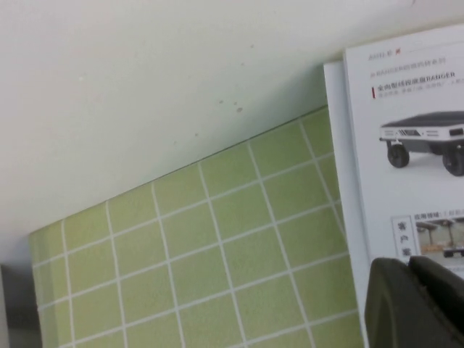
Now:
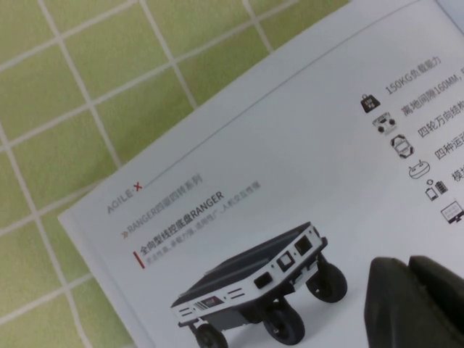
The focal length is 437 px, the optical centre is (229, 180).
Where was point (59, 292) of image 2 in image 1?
[299, 326]
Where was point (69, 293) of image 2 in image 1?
[306, 328]
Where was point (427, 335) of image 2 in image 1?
on the gripper
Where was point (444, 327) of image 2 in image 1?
on the gripper
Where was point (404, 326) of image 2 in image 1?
on the gripper
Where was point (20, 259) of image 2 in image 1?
[275, 297]
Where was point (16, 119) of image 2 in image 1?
[280, 205]
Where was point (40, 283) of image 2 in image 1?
[287, 316]
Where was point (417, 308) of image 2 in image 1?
on the gripper
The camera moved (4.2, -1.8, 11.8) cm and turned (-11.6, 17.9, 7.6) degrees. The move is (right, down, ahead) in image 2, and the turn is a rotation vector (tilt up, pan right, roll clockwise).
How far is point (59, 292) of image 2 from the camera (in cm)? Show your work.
Match in image 1: (299, 326)
Lens distortion: small
Corrected for the turn = (299, 326) rotated by (11.6, -17.9, -7.6) degrees = (173, 231)
Shift in x = 173 - 59 = 114 px
Pixels from centre = 173 - 229 = -56 px
Depth = (focal length * move right - pixels from centre * move ahead) / shift = (437 * 4.2 - (-56) * 11.8) / 114 = (1835.4 - (-660.8)) / 114 = 2496.2 / 114 = 21.9 cm
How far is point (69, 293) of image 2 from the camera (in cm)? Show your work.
Match in image 1: (306, 328)
Lens distortion: small
Corrected for the turn = (306, 328) rotated by (11.6, -17.9, -7.6) degrees = (180, 231)
Shift in x = 180 - 69 = 111 px
Pixels from centre = 180 - 229 = -49 px
Depth = (focal length * move right - pixels from centre * move ahead) / shift = (437 * 4.2 - (-49) * 11.8) / 111 = (1835.4 - (-578.2)) / 111 = 2413.6 / 111 = 21.7 cm
